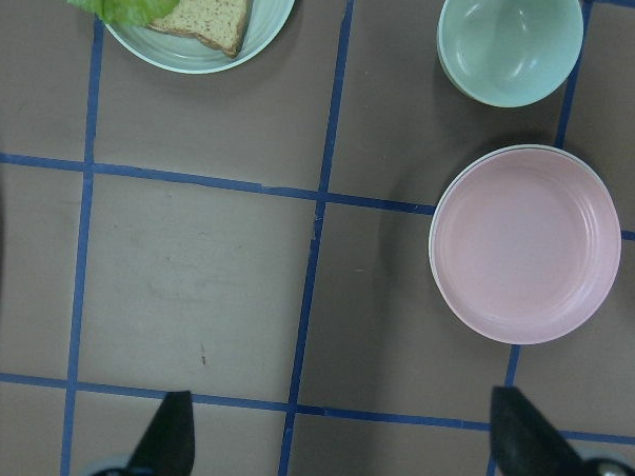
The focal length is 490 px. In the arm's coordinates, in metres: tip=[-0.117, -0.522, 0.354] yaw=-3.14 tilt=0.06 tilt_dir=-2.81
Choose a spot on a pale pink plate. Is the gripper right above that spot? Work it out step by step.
Pale pink plate: at (526, 233)
Where the gripper would land: (297, 246)
Gap right in the image ≈ 0.247 m
Gap up in the image ≈ 0.010 m
Image right, in the arm's axes = (cos(yaw), sin(yaw)) = (cos(-3.14), sin(-3.14)) = (-1.000, -0.002)
Image up, in the arm's axes = (-sin(yaw), cos(yaw)) = (0.002, -1.000)
Move = gap right × image right + gap up × image up = 0.247 × (-1.000, -0.002) + 0.010 × (0.002, -1.000) = (-0.247, -0.010) m
New position = tip + move = (-0.117, -0.522) + (-0.247, -0.010) = (-0.364, -0.532) m
Length of the move = √((-0.247)² + (-0.010)²) = 0.247 m
Lined up (within 0.02 m)? 0.247 ≥ 0.02, so no
